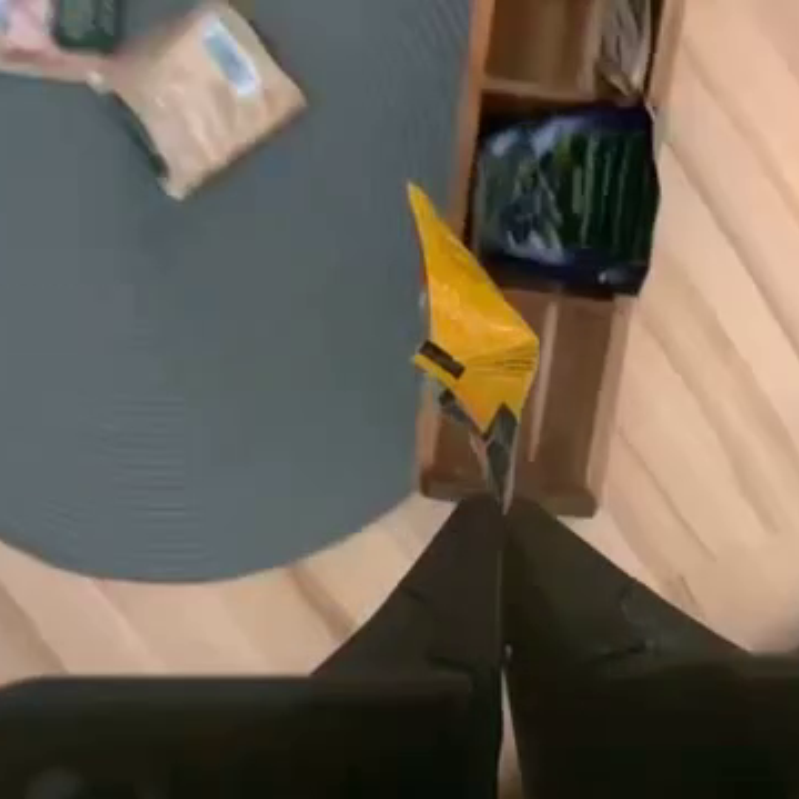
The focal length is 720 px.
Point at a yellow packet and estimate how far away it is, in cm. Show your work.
Position in the image: (480, 354)
Endpoints: (422, 368), (515, 311)
Size in pixels = √((515 - 422)² + (368 - 311)²) = 109 px
Actual size ≈ 1.7 cm
Depth = focal length × actual size / size in pixels = 720 × 1.7 / 109 = 11.2 cm
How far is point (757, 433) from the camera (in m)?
0.336
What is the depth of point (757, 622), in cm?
35.1
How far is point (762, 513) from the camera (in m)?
0.342
